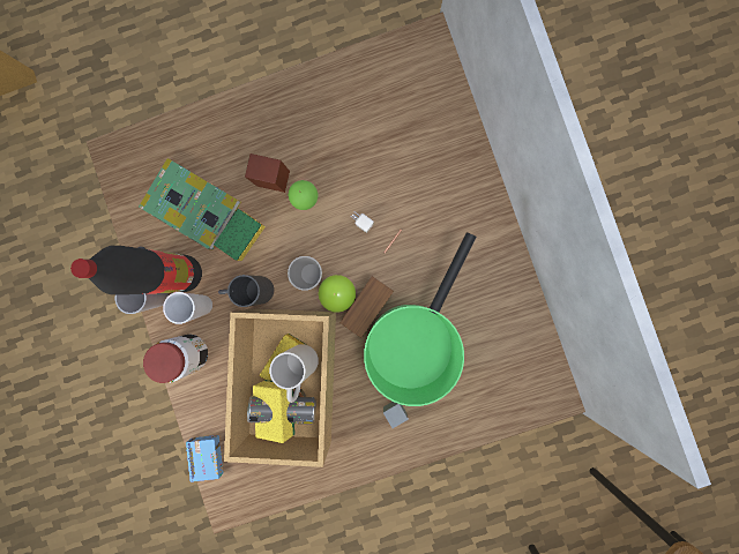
Q1. Work out how far the spot at [733, 468] is from the camera's viewpoint.
A) 475.6 cm
B) 852.6 cm
C) 265.2 cm
D) 147.9 cm
A1. D) 147.9 cm

Q2. Work out how far the box seen at [204, 458] is from the camera's viewpoint.
A) 316.3 cm
B) 87.4 cm
C) 601.8 cm
D) 166.3 cm
A2. B) 87.4 cm

Q3. Work out how far the spot at [290, 40] is from the camera's viewpoint.
A) 157.0 cm
B) 281.2 cm
C) 503.8 cm
D) 87.6 cm
A3. A) 157.0 cm

Q4. Work out how far the cup seen at [184, 307] is from the camera's viewpoint.
A) 86.7 cm
B) 39.9 cm
A4. A) 86.7 cm

Q5. Work out how far the spot at [165, 165] is from the camera's viewpoint.
A) 43.6 cm
B) 89.3 cm
A5. B) 89.3 cm

Q6. Work out how far the mug seen at [248, 290] is from the camera's viewpoint.
A) 140.4 cm
B) 89.9 cm
C) 219.3 cm
D) 57.6 cm
A6. B) 89.9 cm

Q7. I'm checking: the spot at [310, 519] further than 200 cm from the camera?
A) No
B) Yes
A7. A) No

Q8. Measure how far the mug seen at [248, 290] and the cup seen at [184, 307] are from each other.
A) 28.4 cm
B) 14.4 cm
A8. B) 14.4 cm

